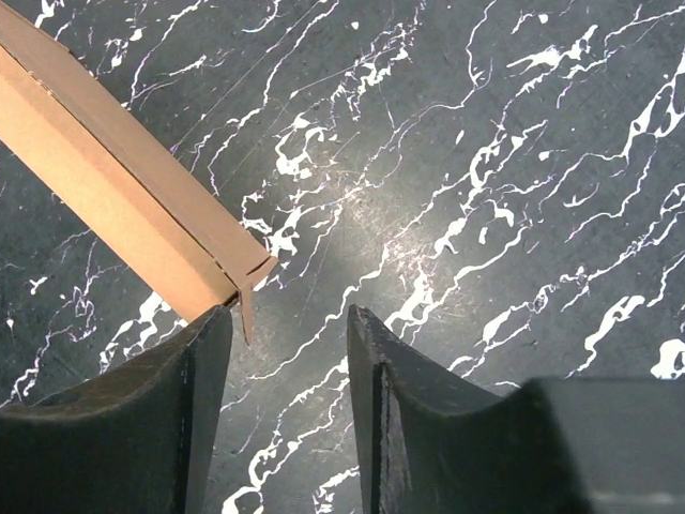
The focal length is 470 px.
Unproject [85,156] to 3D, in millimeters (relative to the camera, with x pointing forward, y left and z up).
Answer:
(168, 97, 38)

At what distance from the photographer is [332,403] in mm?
329

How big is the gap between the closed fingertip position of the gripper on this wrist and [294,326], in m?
0.179

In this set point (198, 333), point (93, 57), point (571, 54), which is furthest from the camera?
point (571, 54)

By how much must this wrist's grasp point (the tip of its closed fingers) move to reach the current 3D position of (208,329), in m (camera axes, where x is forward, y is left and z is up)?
(-0.032, 0.016, 0.001)

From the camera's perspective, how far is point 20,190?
0.997ft

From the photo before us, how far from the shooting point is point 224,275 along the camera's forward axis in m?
0.175

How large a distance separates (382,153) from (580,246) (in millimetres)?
152

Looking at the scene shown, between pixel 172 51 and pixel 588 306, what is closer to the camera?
pixel 172 51

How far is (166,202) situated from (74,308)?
0.622 feet

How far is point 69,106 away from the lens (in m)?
0.170

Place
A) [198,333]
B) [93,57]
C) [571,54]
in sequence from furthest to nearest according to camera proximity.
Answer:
[571,54] > [93,57] > [198,333]

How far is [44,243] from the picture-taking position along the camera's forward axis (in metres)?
0.308

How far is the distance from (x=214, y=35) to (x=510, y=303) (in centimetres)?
27.3

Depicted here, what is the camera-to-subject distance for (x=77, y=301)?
31.2cm

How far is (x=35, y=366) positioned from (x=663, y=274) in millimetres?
448

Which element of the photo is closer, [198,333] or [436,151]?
[198,333]

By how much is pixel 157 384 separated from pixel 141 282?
257 millimetres

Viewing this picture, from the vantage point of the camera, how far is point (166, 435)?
0.255 ft

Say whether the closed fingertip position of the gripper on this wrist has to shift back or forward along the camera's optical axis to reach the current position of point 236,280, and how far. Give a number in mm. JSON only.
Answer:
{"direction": "forward", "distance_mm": 30}

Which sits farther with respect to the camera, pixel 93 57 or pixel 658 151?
pixel 658 151

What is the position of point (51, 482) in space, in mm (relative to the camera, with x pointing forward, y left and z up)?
(47, 31, -24)

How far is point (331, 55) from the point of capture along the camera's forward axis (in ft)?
1.022

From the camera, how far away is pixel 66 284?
12.23 inches

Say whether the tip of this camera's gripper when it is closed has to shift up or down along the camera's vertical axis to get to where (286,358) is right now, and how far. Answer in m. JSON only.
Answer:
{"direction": "down", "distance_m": 0.052}

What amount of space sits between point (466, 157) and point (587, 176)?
0.085 metres

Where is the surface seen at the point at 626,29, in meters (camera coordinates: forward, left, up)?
(0.323, -0.190, 0.152)
